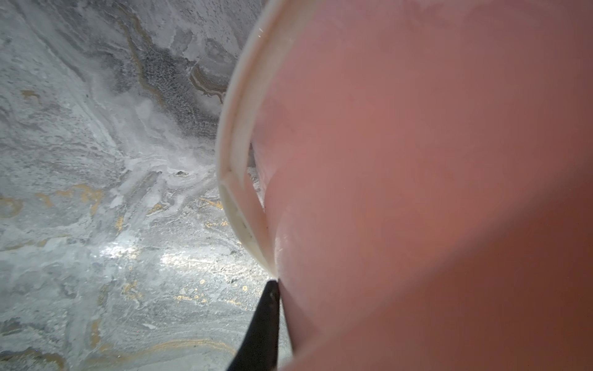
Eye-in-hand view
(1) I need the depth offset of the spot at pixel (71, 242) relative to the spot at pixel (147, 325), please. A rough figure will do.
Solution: approx. -1 inch
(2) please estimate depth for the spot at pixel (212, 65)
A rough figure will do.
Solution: approx. 7 inches
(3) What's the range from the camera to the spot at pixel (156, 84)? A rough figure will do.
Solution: approx. 6 inches
